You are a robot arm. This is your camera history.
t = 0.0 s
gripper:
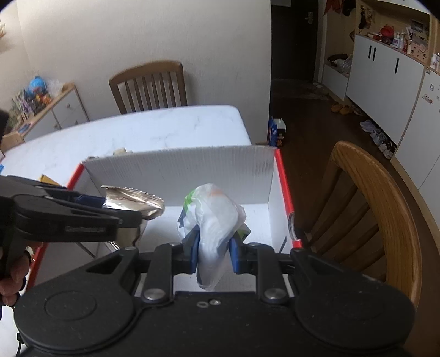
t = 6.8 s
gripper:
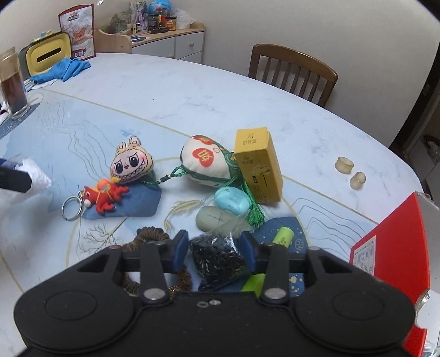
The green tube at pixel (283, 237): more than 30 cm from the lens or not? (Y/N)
N
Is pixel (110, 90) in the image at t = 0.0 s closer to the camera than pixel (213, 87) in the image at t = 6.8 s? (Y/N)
N
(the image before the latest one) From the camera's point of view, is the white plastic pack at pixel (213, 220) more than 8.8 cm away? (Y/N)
Y
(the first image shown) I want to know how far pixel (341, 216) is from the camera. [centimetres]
104.6
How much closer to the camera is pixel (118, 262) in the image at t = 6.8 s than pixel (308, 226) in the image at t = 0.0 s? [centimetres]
53.6
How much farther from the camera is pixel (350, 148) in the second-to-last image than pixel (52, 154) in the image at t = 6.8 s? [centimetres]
13.3
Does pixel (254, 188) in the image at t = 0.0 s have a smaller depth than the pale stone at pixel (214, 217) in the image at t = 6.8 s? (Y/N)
N
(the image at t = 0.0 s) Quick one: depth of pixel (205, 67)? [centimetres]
106.8
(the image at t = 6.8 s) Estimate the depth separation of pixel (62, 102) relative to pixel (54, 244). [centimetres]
17.5
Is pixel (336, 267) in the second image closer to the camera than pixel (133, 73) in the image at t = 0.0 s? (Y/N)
Y
